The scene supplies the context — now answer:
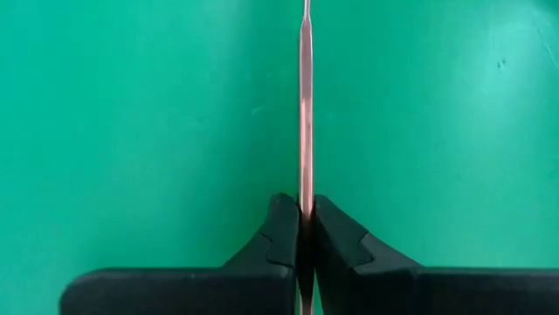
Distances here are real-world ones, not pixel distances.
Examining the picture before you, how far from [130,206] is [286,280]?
85 mm

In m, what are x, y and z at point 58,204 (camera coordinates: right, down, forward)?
(-0.077, 0.015, 0.097)

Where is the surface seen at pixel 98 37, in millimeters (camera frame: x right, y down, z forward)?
(-70, -47, 107)

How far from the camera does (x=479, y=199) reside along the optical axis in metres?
0.123

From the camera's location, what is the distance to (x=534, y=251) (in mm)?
123

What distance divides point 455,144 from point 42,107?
16.6 cm

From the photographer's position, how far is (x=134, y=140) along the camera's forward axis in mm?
104

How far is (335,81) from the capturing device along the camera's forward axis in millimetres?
120

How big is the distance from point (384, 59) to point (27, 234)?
152 millimetres

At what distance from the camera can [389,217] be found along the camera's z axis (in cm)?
11.5

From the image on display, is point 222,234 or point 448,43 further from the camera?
point 448,43

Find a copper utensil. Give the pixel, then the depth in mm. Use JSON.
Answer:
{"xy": [305, 104], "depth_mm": 117}

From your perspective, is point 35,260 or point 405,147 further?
point 405,147

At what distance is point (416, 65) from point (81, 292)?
0.459 feet

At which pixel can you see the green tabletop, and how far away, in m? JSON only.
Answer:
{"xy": [131, 114], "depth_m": 0.105}

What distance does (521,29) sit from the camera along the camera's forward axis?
5.54 inches

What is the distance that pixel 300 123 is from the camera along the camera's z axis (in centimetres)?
11.5

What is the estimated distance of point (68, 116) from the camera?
3.99 inches
